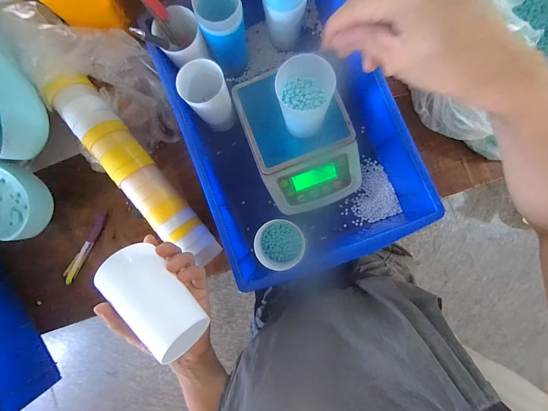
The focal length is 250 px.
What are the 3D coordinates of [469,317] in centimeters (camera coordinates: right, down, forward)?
(96.2, 54.8, 122.7)

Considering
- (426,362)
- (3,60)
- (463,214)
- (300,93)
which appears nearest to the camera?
(426,362)

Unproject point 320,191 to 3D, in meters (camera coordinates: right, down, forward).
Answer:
(0.073, -0.022, 0.391)

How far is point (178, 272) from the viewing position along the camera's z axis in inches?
9.95

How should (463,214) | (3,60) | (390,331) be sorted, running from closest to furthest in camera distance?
(390,331), (3,60), (463,214)

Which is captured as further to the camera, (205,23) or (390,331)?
(205,23)

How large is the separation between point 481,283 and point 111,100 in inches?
63.18

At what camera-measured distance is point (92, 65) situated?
0.356 metres

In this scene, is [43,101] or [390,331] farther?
[43,101]

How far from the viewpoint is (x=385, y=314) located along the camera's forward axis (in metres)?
0.240

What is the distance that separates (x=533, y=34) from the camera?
13.43 inches

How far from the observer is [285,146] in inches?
14.72

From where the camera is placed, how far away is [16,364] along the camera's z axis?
1.389ft

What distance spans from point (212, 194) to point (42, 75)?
0.274m

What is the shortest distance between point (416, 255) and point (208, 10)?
4.390 feet

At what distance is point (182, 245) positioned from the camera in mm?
358

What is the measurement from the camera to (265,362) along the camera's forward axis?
25.2 cm

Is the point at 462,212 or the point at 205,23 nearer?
the point at 205,23

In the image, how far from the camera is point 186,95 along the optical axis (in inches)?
14.15

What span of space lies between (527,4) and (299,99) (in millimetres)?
402

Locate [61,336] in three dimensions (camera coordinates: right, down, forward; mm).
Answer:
(-1254, 776, 1487)

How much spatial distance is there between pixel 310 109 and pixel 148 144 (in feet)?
0.955

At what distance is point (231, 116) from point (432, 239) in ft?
4.112
